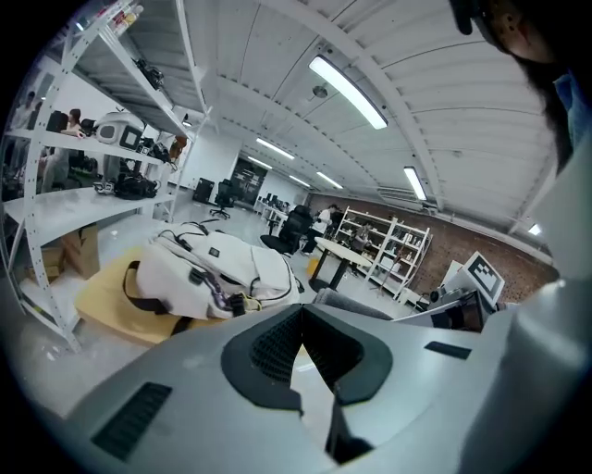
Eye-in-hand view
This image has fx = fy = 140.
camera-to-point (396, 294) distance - 9.8 feet.
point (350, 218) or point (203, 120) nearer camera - Point (203, 120).
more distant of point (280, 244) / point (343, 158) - Point (343, 158).
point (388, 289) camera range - 10.5 feet.
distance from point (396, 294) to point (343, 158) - 12.7 feet.
